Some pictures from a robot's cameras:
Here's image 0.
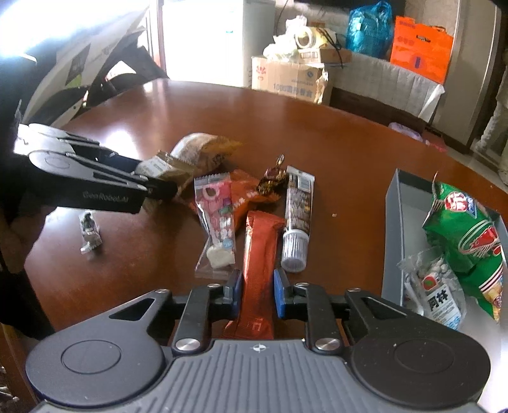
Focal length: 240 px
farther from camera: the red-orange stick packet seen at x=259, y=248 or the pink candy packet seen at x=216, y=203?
The pink candy packet
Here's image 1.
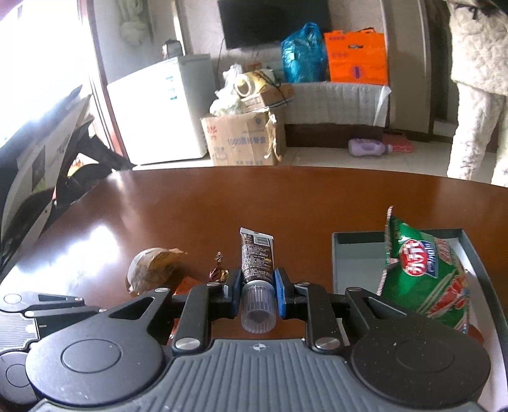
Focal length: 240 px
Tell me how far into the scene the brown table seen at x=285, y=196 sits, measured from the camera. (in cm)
Approximately 40.2 cm
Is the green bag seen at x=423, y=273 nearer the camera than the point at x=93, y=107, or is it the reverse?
The green bag seen at x=423, y=273
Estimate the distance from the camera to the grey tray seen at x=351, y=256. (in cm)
Approximately 24.5 cm
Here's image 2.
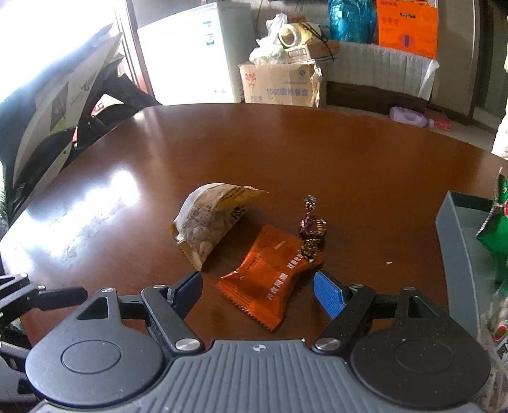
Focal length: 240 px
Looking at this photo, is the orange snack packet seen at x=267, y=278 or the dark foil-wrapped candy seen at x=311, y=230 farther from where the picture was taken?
The dark foil-wrapped candy
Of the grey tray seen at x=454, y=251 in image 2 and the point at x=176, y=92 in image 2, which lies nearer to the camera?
The grey tray seen at x=454, y=251 in image 2
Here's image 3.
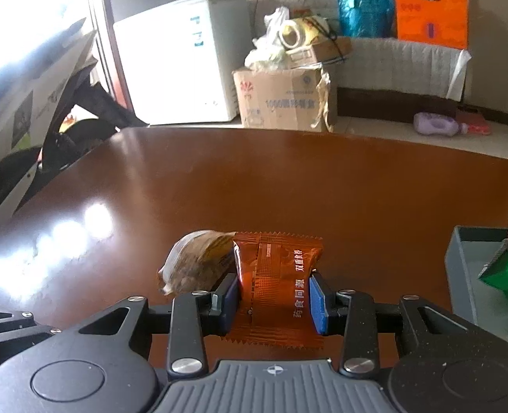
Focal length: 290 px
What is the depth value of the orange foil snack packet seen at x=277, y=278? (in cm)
Approximately 13.0 cm
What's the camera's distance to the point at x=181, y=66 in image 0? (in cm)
Approximately 182.1 cm
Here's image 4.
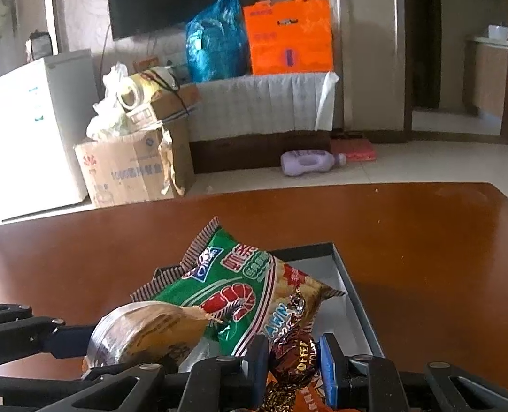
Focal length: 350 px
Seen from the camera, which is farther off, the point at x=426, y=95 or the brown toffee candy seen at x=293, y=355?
The point at x=426, y=95
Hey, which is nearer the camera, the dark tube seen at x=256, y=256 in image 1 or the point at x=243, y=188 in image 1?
The dark tube seen at x=256, y=256 in image 1
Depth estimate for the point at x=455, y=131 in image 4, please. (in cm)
Approximately 214.7 cm
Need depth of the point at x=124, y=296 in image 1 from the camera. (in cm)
Approximately 26.8 cm
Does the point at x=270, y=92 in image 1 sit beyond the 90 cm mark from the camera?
Yes
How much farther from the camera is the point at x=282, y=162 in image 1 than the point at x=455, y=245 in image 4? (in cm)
124.9 cm
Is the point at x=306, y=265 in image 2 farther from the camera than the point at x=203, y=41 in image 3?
No
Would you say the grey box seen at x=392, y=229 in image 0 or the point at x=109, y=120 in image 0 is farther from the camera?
The point at x=109, y=120 in image 0
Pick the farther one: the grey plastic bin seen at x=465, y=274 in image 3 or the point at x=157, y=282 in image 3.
The point at x=157, y=282 in image 3
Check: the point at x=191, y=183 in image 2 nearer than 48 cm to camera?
Yes
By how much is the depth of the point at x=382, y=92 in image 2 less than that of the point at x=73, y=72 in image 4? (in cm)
46.2 cm
